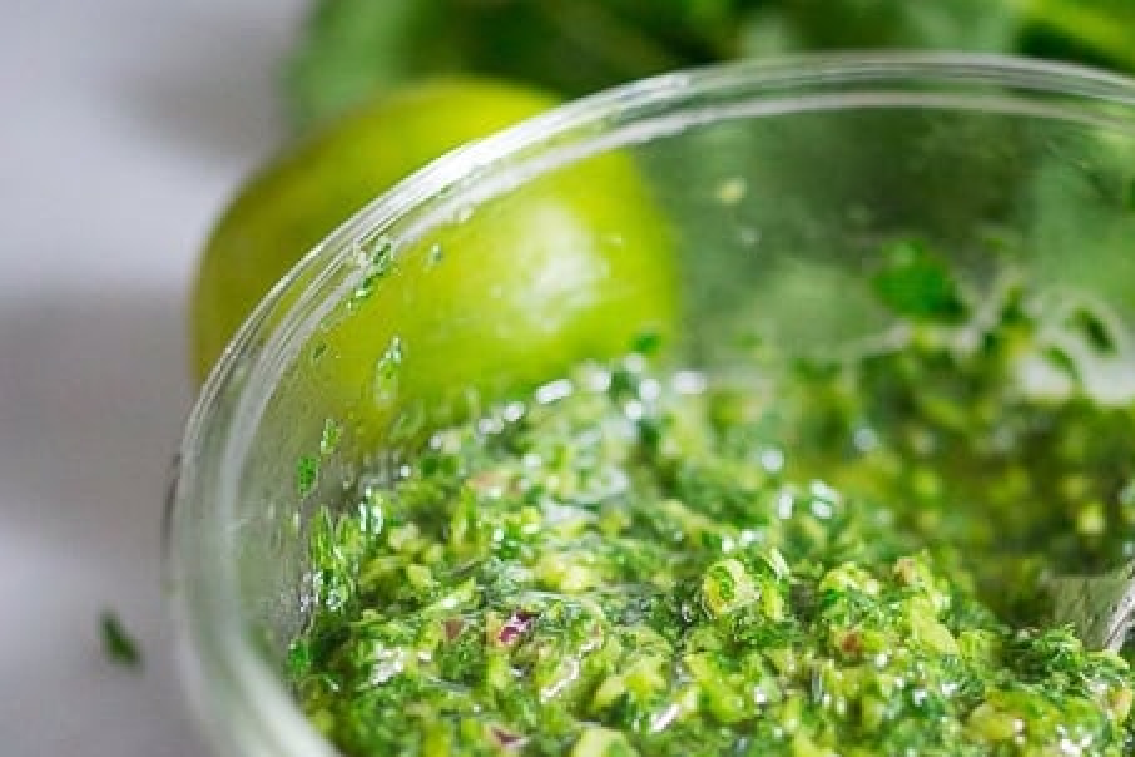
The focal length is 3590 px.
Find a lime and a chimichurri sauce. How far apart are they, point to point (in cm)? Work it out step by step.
Lime: pixel (447, 281), depth ≈ 39.8 cm
Chimichurri sauce: pixel (883, 665), depth ≈ 35.9 cm
Gap in the image plane ≈ 6.2 cm
Depth gap = 39.8 - 35.9 = 3.9 cm
Total distance = √(gap in the image plane² + depth gap²) = √(6.2² + 3.9²) = 7.3 cm
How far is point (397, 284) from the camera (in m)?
0.389
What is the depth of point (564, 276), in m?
0.410
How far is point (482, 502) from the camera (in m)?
0.388
